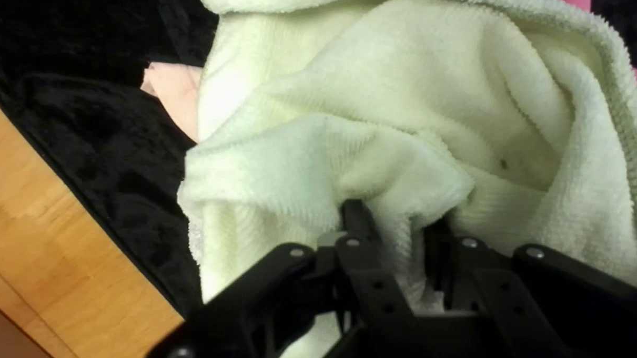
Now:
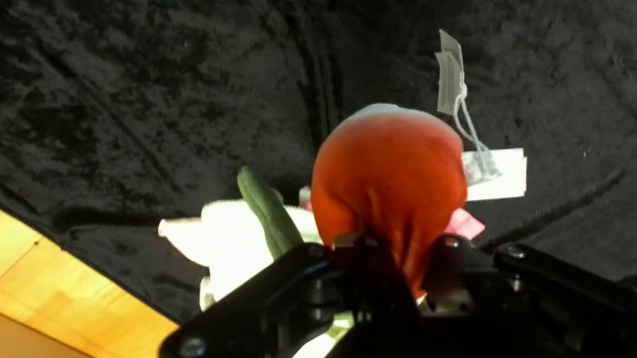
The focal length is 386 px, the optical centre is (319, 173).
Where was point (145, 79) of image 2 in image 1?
out of view
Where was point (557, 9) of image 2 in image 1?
out of view
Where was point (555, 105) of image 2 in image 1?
out of view
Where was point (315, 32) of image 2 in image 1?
out of view
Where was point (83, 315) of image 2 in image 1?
[22, 249]
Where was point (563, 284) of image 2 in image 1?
on the gripper
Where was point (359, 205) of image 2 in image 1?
moved
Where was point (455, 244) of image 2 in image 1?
on the gripper
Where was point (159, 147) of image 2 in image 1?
out of view
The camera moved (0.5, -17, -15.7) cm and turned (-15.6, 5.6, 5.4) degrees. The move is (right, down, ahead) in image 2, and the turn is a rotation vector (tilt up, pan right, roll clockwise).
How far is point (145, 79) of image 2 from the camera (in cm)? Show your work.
Match in image 1: out of view, so can't triangulate
Depth ≈ 31.8 cm
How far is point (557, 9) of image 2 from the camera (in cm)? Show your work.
Match in image 1: out of view, so can't triangulate
Depth ≈ 28.1 cm
